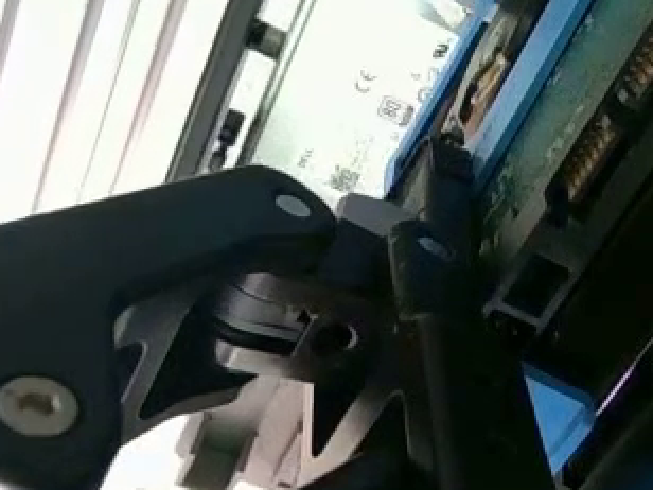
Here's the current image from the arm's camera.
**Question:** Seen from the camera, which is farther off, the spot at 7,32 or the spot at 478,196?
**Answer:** the spot at 7,32

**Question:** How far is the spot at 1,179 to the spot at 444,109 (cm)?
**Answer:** 40.1 cm

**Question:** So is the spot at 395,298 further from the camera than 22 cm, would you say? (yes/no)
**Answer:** no

